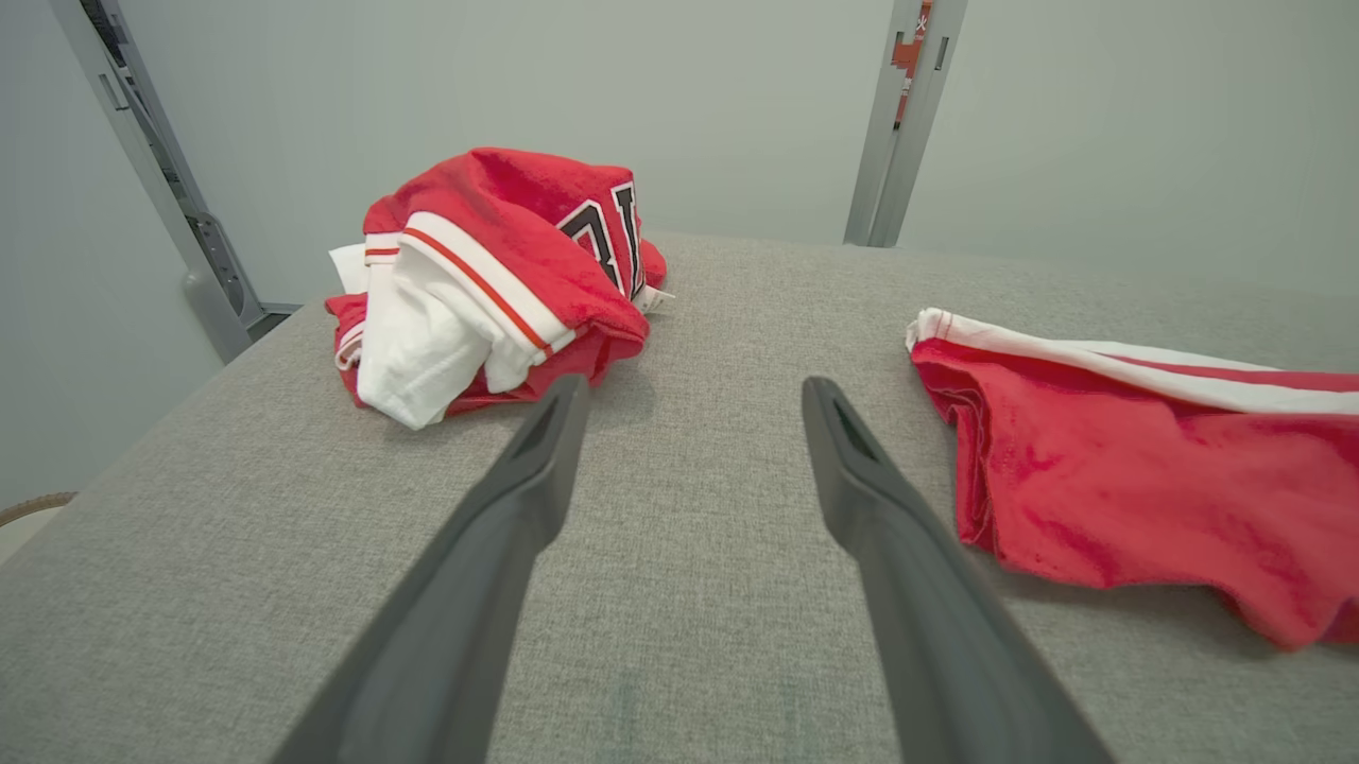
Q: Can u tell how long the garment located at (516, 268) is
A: 157 millimeters
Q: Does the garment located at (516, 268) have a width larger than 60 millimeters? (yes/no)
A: yes
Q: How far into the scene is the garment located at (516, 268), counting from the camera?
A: 207 millimeters
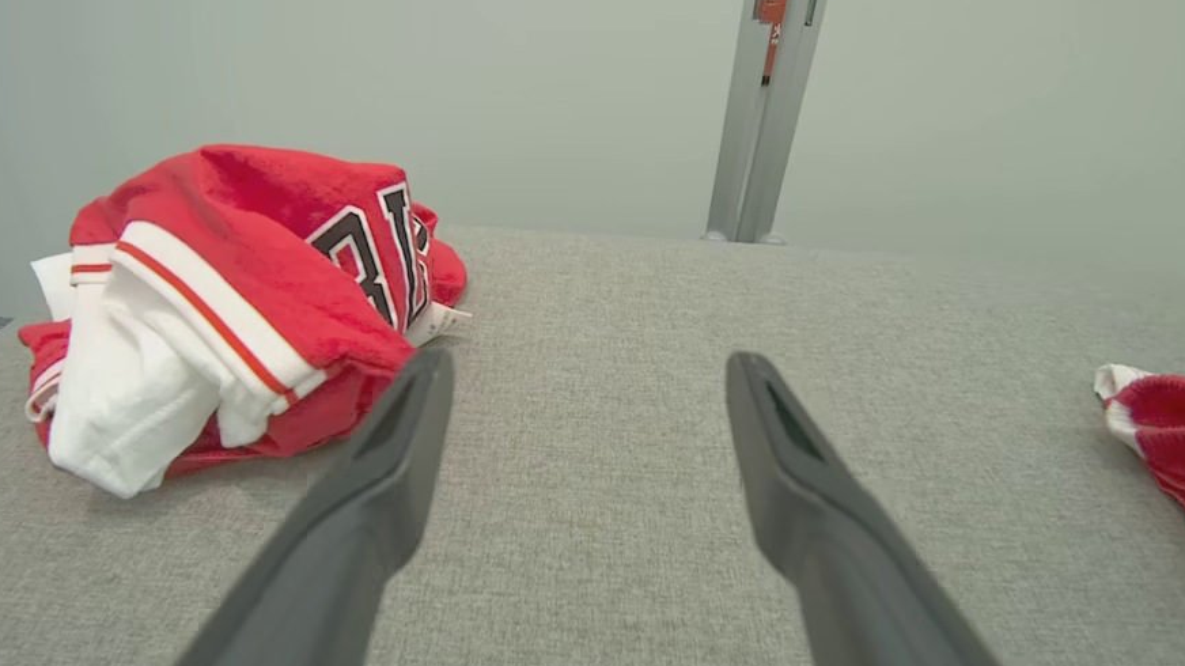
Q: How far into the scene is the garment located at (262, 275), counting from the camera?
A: 216 millimeters
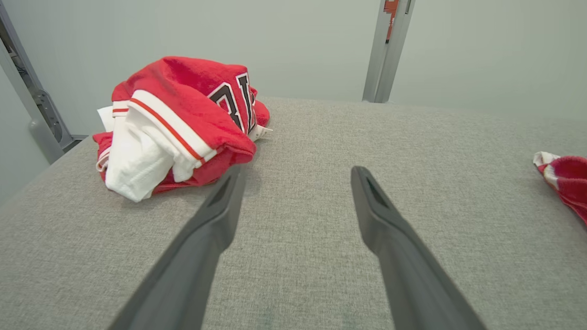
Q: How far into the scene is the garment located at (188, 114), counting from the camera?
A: 201 millimeters
